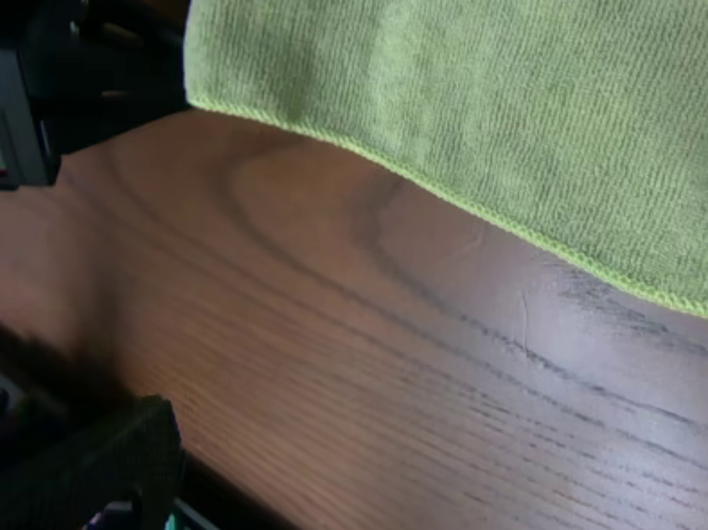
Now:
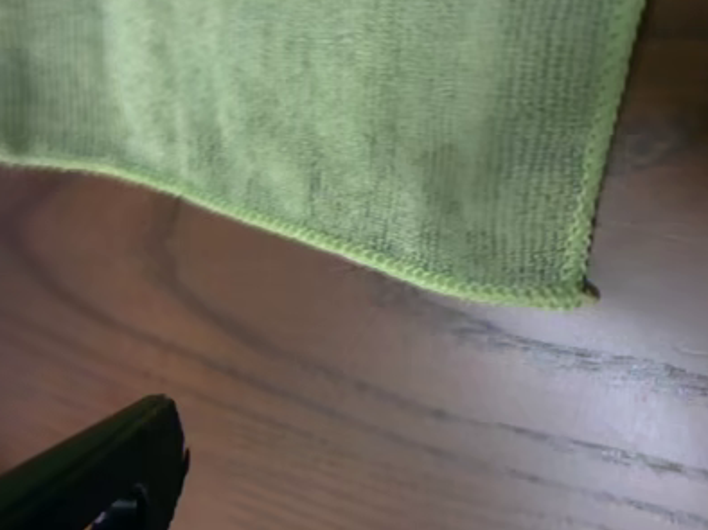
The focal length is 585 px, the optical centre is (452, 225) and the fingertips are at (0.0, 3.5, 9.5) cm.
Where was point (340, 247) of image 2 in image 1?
[555, 247]
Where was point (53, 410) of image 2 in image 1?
[211, 328]
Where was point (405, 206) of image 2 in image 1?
[620, 226]
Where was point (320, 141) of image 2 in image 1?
[557, 163]
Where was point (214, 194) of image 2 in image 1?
[444, 184]
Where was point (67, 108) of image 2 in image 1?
[332, 92]
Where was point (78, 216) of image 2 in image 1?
[296, 174]
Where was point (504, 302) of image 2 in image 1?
[692, 313]
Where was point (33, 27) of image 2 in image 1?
[324, 27]
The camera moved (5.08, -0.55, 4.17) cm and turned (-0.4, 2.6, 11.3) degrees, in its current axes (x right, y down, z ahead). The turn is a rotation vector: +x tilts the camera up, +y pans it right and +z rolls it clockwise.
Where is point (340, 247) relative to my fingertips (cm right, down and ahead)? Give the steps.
Same point in image 1: (555, 247)
Lens distortion: small
With the camera's turn undone = (555, 247) rotated by (0.4, -2.6, -11.3) degrees = (530, 225)
Shift in x = 530 - 340 = 190 px
Pixels from centre = 530 - 452 = 78 px
Depth = (focal length * move right - pixels from centre * move ahead) / shift = (585 * 5.08 - 78 * 4.17) / 190 = (2971.8 - 325.26) / 190 = 2646.54 / 190 = 13.9 cm
Right of the camera = (x - centre x) * depth / focal length = (340 - 452) * 13.9 / 585 = -2.7 cm
Down from the camera = (y - centre y) * depth / focal length = (247 - 225) * 13.9 / 585 = 0.5 cm
Offset = (right, down, depth) - fingertips = (-2.7, 0.5, 13.9) - (0.0, 3.5, 9.5) = (-2.7, -3.0, 4.4) cm
Would the fingertips close on that exact spot? no
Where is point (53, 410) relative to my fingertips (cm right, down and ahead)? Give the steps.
Same point in image 1: (211, 328)
Lens distortion: small
With the camera's turn undone = (211, 328) rotated by (0.4, -2.6, -11.3) degrees = (205, 374)
Shift in x = 205 - 53 = 152 px
Pixels from centre = 205 - 452 = -247 px
Depth = (focal length * move right - pixels from centre * move ahead) / shift = (585 * 5.08 - (-247) * 4.17) / 152 = (2971.8 - (-1029.99)) / 152 = 4001.79 / 152 = 26.3 cm
Right of the camera ~ -18.2 cm
Down from the camera ~ 8.4 cm
Offset = (right, down, depth) - fingertips = (-18.2, 8.4, 26.3) - (0.0, 3.5, 9.5) = (-18.2, 4.9, 16.8) cm
Would the fingertips close on that exact spot? no
